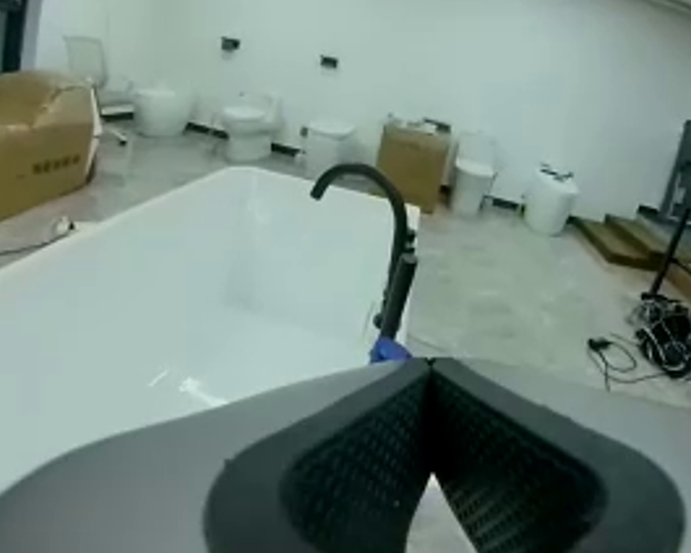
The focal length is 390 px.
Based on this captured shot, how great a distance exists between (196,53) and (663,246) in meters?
5.014

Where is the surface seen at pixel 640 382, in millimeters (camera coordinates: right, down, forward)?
(1259, 540, 1475)

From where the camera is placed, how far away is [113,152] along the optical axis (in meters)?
3.041

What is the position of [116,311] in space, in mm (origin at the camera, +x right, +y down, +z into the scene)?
(-550, 102, 935)

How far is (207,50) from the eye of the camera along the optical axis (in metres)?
3.711

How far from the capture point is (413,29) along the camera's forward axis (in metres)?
3.160

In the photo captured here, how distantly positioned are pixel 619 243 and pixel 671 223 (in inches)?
40.06

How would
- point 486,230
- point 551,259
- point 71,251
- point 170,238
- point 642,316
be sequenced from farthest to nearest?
1. point 486,230
2. point 551,259
3. point 642,316
4. point 170,238
5. point 71,251

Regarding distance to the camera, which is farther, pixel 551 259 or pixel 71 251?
pixel 551 259

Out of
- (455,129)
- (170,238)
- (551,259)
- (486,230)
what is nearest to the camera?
(170,238)

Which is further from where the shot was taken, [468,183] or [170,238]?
[468,183]

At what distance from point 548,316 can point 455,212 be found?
5.191ft

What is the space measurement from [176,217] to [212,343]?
0.410 m

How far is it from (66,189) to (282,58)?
7.974 ft

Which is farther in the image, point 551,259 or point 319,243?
point 551,259

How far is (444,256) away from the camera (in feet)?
7.975

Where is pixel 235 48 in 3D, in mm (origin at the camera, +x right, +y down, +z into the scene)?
(-1226, -2287, 3631)

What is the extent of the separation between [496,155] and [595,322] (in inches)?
84.34

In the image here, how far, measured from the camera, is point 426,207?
3.136 m

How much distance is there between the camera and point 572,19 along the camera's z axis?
107.56 inches

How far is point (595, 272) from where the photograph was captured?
253.5 cm

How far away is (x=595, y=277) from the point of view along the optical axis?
2.441m

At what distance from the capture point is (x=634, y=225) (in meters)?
3.158
